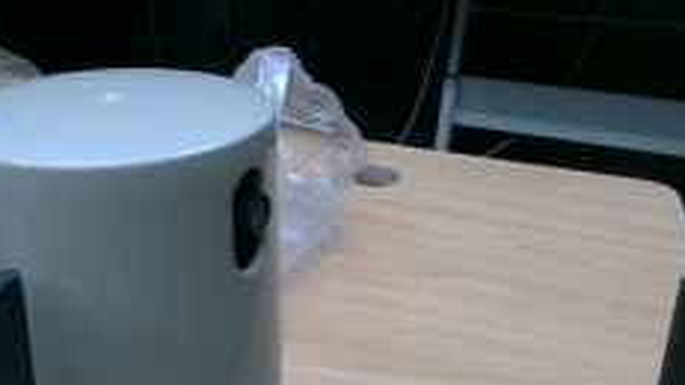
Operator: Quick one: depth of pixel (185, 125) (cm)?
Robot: I'd say 10.3cm.
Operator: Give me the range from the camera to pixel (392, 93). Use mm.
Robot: It's roughly 2285mm from the lens.
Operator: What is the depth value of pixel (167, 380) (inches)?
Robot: 4.1in, roughly.
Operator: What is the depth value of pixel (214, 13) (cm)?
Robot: Approximately 171.2cm.
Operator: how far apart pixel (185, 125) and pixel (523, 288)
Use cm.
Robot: That's roughly 35.6cm.
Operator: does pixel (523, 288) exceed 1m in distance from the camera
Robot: Nope
